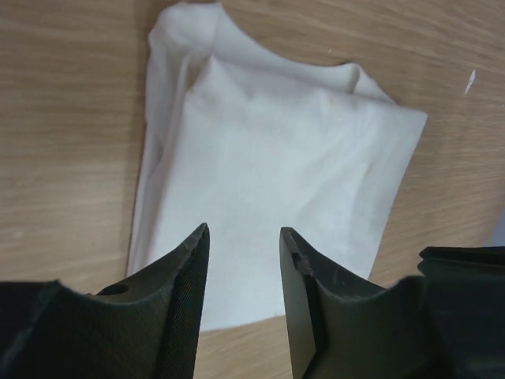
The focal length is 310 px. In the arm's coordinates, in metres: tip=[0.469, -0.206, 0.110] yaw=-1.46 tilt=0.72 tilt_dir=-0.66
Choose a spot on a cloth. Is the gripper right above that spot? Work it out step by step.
Cloth: at (265, 142)
Where the gripper would land: (195, 187)
Error right in the picture: about 0.055 m
Error up in the picture: about 0.022 m
Picture right, in the arm's axes = (cos(yaw), sin(yaw)) = (cos(-1.46), sin(-1.46)) = (0.111, -0.994)
Picture up, in the arm's axes = (-sin(yaw), cos(yaw)) = (0.994, 0.111)
Move = error right * picture right + error up * picture up = 0.055 * (0.111, -0.994) + 0.022 * (0.994, 0.111) = (0.028, -0.052) m
New position = tip + move = (0.469, -0.206) + (0.028, -0.052) = (0.497, -0.258) m
Length of the move = sqrt(0.028^2 + (-0.052)^2) = 0.059 m
Lined up (within 0.02 m)? 0.059 >= 0.02, so no
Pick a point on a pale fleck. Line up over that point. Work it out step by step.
Pale fleck: at (472, 75)
Where the gripper would land: (195, 187)
Error right in the picture: about 0.371 m
Error up in the picture: about 0.063 m
Picture right, in the arm's axes = (cos(yaw), sin(yaw)) = (cos(-1.46), sin(-1.46)) = (0.111, -0.994)
Picture up, in the arm's axes = (-sin(yaw), cos(yaw)) = (0.994, 0.111)
Move = error right * picture right + error up * picture up = 0.371 * (0.111, -0.994) + 0.063 * (0.994, 0.111) = (0.104, -0.362) m
New position = tip + move = (0.469, -0.206) + (0.104, -0.362) = (0.573, -0.568) m
Length of the move = sqrt(0.104^2 + (-0.362)^2) = 0.377 m
Already lined up (within 0.02 m)? 0.377 >= 0.02, so no
